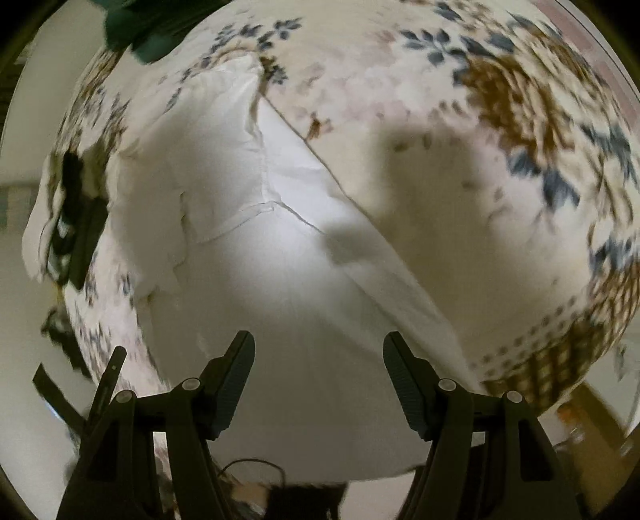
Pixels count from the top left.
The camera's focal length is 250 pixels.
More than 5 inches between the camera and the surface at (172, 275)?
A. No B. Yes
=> B
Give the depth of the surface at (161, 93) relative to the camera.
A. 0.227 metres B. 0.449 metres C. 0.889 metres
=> A
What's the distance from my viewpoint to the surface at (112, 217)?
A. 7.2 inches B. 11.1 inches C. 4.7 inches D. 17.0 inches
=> B
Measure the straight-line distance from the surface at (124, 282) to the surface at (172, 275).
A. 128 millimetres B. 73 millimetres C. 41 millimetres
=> A
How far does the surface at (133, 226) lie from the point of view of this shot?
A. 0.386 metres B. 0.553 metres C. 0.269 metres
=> C
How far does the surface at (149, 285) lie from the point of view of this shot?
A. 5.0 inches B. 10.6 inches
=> B
